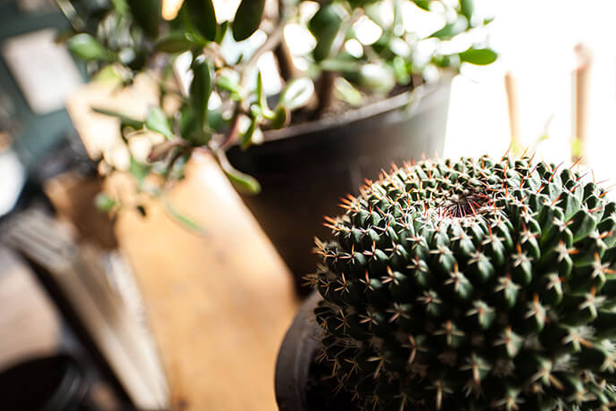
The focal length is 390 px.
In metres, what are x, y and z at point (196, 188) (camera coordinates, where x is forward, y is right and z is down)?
(1.23, -0.35, -0.05)

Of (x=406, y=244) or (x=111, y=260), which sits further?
(x=111, y=260)

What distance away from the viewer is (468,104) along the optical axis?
0.86 metres

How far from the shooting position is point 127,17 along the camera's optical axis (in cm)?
59

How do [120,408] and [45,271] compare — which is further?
[120,408]

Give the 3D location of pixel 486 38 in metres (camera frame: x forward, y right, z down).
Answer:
(0.61, 0.28, -0.26)

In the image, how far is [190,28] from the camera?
0.32 meters

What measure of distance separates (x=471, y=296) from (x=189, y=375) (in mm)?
496

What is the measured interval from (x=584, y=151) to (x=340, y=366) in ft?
2.28

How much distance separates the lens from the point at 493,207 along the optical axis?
29 centimetres

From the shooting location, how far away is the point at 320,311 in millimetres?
332

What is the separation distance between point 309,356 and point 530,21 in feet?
3.90

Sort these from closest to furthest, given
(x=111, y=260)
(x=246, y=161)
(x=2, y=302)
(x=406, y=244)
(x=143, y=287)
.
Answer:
(x=406, y=244), (x=246, y=161), (x=143, y=287), (x=111, y=260), (x=2, y=302)

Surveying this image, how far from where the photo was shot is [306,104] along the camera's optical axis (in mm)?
797

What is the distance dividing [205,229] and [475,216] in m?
0.80

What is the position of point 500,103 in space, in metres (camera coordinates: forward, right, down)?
(0.88, 0.43, -0.23)

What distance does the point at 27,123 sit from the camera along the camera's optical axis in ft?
14.5

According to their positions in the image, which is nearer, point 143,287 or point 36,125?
point 143,287

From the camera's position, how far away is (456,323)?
0.25 metres

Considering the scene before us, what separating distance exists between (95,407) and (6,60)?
160 inches

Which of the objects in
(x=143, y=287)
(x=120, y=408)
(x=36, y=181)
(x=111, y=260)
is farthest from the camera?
(x=36, y=181)

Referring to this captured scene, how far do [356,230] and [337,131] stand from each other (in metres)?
0.25

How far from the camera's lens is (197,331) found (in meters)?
0.69
